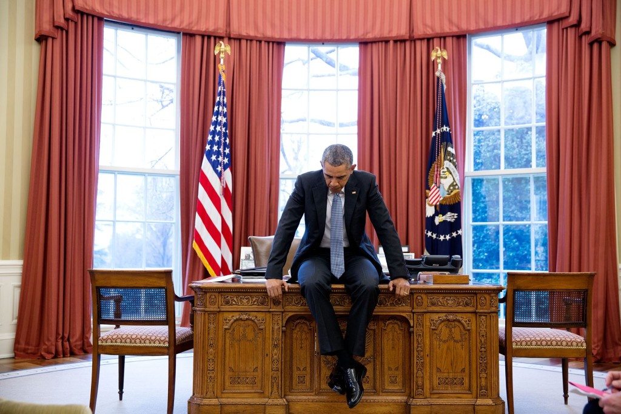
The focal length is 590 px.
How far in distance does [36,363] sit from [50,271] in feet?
2.68

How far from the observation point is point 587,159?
215 inches

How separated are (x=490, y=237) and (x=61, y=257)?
13.8 ft

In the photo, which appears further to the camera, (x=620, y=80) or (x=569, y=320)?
(x=620, y=80)

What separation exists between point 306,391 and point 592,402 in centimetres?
175

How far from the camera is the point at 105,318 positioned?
11.2 feet

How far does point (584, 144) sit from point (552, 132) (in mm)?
335

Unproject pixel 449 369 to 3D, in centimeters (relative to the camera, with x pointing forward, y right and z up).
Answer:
(327, 77, -89)

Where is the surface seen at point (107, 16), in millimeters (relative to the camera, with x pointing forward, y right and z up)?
(5762, -1969, 1852)

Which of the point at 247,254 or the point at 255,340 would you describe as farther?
the point at 247,254

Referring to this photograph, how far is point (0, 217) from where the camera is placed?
5289 mm

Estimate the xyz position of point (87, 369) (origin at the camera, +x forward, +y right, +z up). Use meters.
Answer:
(4.70, -1.77, -1.29)

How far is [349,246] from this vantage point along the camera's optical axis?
11.3 ft

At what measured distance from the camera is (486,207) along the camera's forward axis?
6199mm

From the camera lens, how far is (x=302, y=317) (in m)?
3.34

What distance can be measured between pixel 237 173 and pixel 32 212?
195 cm

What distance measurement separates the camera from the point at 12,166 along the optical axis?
17.6 ft

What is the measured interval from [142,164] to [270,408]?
3.65 m

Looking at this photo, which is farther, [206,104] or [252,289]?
[206,104]

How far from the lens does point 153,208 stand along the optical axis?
244 inches

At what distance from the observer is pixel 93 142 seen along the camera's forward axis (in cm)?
563
